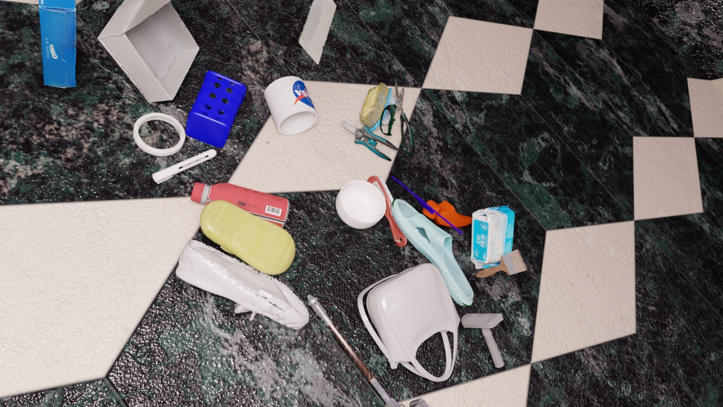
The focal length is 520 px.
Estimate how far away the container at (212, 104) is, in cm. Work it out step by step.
Edge pixels: (227, 76), (200, 141)
Real span across the line of sight ≈ 14.0 cm
Span in the image = √((227 - 200)² + (141 - 76)²) = 70 px
Depth = focal length × real span / span in the image = 520 × 14.0 / 70 = 104.0 cm
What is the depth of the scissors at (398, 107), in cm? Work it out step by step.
Edge pixels: (396, 80), (413, 154)
Real span across the line of sight ≈ 18.7 cm
Span in the image = √((413 - 396)² + (154 - 80)²) = 76 px
Depth = focal length × real span / span in the image = 520 × 18.7 / 76 = 127.9 cm
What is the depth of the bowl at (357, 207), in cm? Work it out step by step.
Edge pixels: (335, 205), (386, 205)
Real span across the line of sight ≈ 10.7 cm
Span in the image = 386 - 335 = 51 px
Depth = focal length × real span / span in the image = 520 × 10.7 / 51 = 109.1 cm
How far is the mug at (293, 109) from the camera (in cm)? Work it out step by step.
Edge pixels: (279, 78), (301, 132)
Real span across the line of sight ≈ 12.8 cm
Span in the image = √((301 - 279)² + (132 - 78)²) = 58 px
Depth = focal length × real span / span in the image = 520 × 12.8 / 58 = 114.8 cm
